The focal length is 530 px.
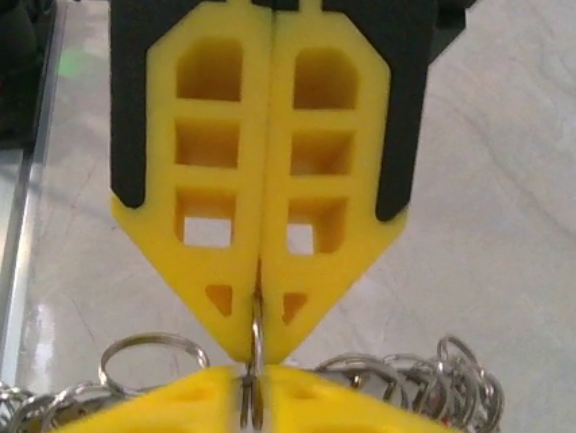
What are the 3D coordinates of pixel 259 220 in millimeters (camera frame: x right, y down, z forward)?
(-5, 1, 88)

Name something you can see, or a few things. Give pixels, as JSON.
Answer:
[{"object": "small silvery ring", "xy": [254, 366]}]

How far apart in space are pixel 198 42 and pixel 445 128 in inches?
15.58

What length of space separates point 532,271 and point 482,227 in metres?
0.044

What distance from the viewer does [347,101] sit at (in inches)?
3.50

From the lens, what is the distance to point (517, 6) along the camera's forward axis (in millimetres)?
556

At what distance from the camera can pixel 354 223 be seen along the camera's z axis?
9.0 cm

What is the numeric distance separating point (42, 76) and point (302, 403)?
1.434 ft

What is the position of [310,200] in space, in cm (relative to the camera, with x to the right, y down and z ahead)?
(0.4, -0.3, 9.0)

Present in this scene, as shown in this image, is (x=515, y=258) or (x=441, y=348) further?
(x=515, y=258)

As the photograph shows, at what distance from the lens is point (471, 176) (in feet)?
1.380

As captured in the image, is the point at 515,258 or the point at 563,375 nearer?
the point at 563,375

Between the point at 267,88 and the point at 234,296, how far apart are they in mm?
35

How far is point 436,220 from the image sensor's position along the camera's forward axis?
1.293ft

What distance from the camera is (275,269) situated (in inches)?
3.57

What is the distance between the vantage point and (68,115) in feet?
1.371

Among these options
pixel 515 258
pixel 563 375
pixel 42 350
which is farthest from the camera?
pixel 515 258

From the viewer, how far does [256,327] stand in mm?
92
